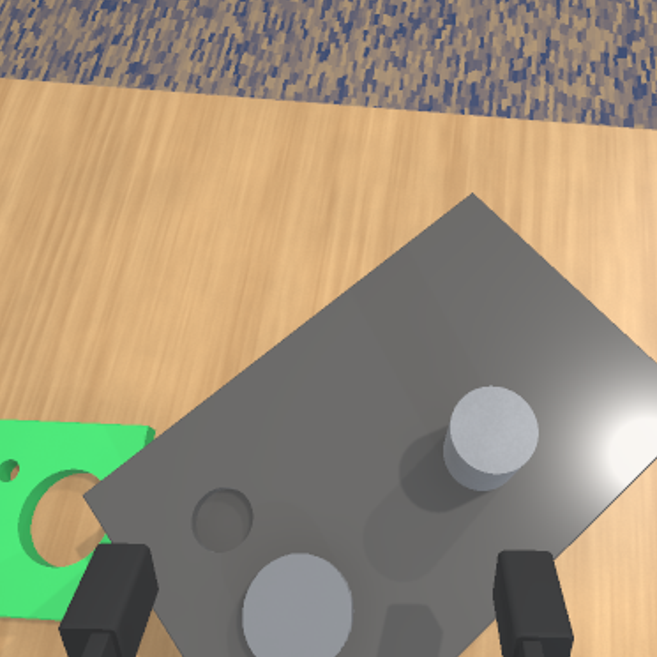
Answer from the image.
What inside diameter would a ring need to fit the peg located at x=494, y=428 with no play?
21 millimetres
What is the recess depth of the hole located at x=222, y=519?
5 millimetres
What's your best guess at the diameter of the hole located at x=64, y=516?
33 millimetres
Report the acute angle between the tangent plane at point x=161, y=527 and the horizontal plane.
0 deg
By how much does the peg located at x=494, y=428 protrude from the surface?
31 millimetres
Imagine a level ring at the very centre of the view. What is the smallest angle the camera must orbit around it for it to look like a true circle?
21 deg
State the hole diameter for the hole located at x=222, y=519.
17 millimetres
